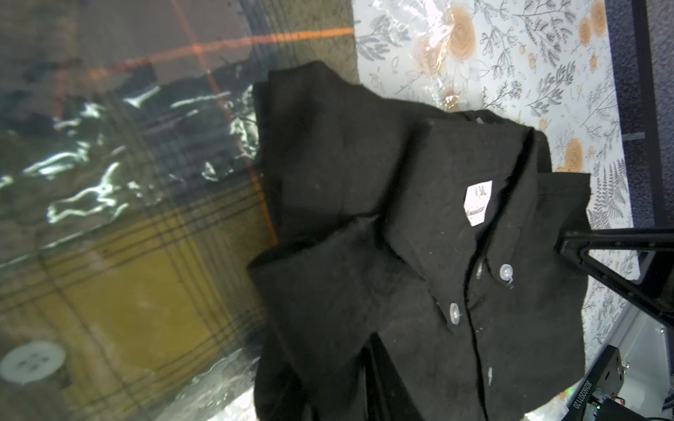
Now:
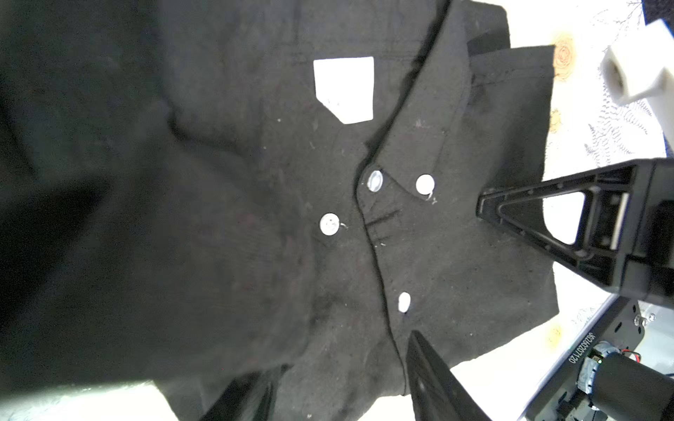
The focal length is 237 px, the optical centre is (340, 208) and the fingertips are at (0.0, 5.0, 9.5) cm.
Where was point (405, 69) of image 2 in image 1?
[502, 185]
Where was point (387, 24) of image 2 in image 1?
[501, 158]
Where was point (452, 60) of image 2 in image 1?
[529, 180]
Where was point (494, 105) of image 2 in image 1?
[553, 211]
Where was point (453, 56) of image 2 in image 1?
[530, 177]
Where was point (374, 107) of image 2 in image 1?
[486, 213]
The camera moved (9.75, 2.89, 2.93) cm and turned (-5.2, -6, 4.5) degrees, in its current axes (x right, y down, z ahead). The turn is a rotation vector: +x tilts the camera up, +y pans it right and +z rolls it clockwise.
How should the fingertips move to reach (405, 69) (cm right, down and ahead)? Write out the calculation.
Match in image 1: (502, 185)
Lens distortion: small
Without the rotation = (502, 185) rotated by (5.2, 6, -4.5) degrees = (541, 145)
Disparity in x = 541 - 405 = 136 px
Pixels from centre = 541 - 340 = 201 px
Depth = (focal length × move right - pixels from centre × move ahead) / disparity = (237 × 9.75 - 201 × 2.93) / 136 = (2310.75 - 588.93) / 136 = 1721.82 / 136 = 12.7 cm
Right of the camera ≈ 3.5 cm
Down from the camera ≈ -7.1 cm
Offset = (right, down, depth) - fingertips = (3.5, -7.1, 12.7) - (0.0, 5.0, 9.5) = (3.5, -12.1, 3.2) cm
Between the fingers? no
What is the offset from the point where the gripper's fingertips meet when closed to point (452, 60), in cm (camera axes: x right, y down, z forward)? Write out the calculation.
Match in image 1: (529, 180)
Lens distortion: small
Without the rotation = (529, 180) rotated by (5.2, 6, -4.5) degrees = (574, 136)
Disparity in x = 574 - 452 = 122 px
Pixels from centre = 574 - 340 = 234 px
Depth = (focal length × move right - pixels from centre × move ahead) / disparity = (237 × 9.75 - 234 × 2.93) / 122 = (2310.75 - 685.62) / 122 = 1625.13 / 122 = 13.3 cm
Right of the camera ≈ 6.3 cm
Down from the camera ≈ -7.8 cm
Offset = (right, down, depth) - fingertips = (6.3, -7.8, 13.3) - (0.0, 5.0, 9.5) = (6.3, -12.8, 3.8) cm
Between the fingers? no
